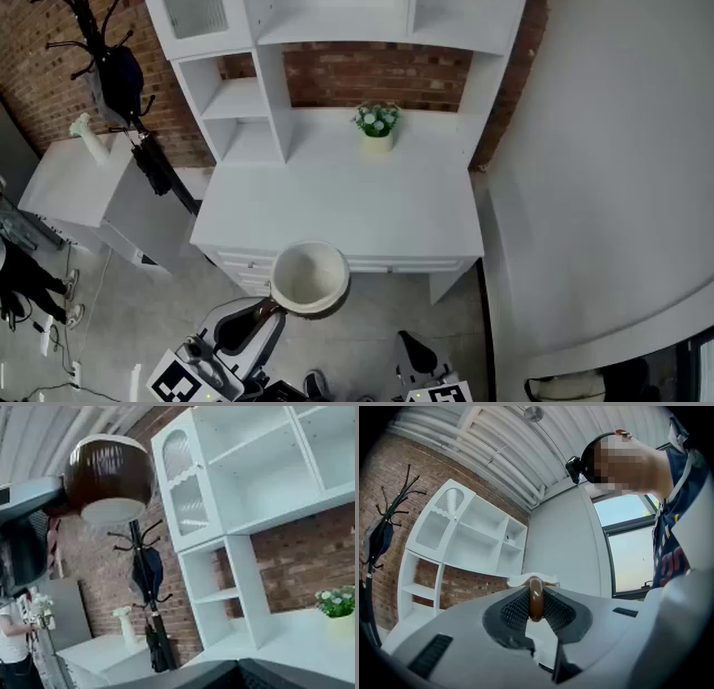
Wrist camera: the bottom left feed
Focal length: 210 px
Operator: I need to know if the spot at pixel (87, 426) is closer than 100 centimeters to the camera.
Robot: No
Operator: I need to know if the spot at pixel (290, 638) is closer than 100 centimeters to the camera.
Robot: Yes
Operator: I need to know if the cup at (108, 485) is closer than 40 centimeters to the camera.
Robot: Yes
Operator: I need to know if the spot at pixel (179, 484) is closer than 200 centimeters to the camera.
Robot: Yes
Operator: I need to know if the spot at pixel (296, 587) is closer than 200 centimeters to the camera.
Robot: Yes
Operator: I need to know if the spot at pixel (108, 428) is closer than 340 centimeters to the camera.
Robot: Yes
